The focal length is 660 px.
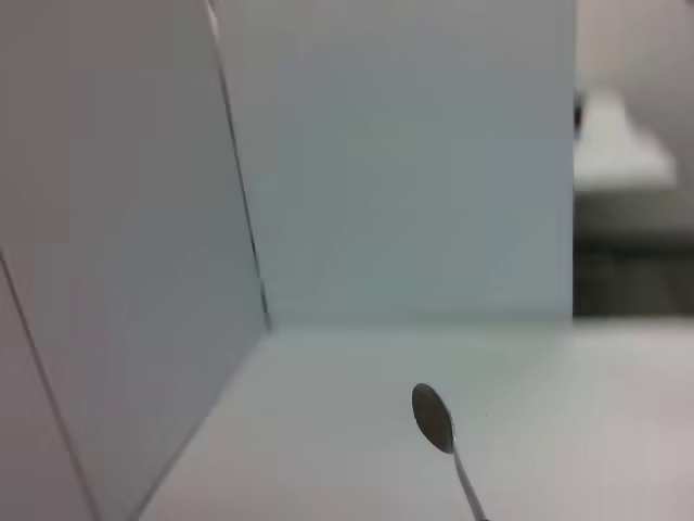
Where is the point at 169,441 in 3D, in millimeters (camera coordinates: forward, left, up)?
(666, 170, -178)

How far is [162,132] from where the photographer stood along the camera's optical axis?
638 mm

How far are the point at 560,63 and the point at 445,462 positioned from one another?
441 millimetres

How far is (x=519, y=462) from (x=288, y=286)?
375 millimetres

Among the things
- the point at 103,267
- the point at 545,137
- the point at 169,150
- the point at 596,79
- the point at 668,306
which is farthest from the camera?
the point at 596,79

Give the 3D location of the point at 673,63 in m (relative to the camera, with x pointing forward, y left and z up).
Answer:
(2.057, -1.030, 0.617)

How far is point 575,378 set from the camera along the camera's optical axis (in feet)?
2.546

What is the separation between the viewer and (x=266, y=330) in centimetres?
91.3

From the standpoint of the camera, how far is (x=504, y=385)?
30.55 inches

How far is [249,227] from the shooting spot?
85.4 centimetres

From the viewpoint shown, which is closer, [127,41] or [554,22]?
[127,41]

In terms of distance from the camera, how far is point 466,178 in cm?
78.6

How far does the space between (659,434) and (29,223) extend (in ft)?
1.978

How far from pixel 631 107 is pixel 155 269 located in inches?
75.44

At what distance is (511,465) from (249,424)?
0.289 metres

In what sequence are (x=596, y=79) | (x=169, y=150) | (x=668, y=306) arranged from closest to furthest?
1. (x=169, y=150)
2. (x=668, y=306)
3. (x=596, y=79)

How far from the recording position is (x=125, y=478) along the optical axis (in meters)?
0.588

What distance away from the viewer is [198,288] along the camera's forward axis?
71.9cm

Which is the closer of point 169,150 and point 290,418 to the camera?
point 169,150

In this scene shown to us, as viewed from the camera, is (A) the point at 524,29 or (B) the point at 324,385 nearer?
(A) the point at 524,29

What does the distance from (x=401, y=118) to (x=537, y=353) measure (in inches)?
13.41

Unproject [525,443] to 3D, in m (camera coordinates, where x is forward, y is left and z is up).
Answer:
(0.670, -0.187, -0.181)

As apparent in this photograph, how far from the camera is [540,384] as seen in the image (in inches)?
30.36
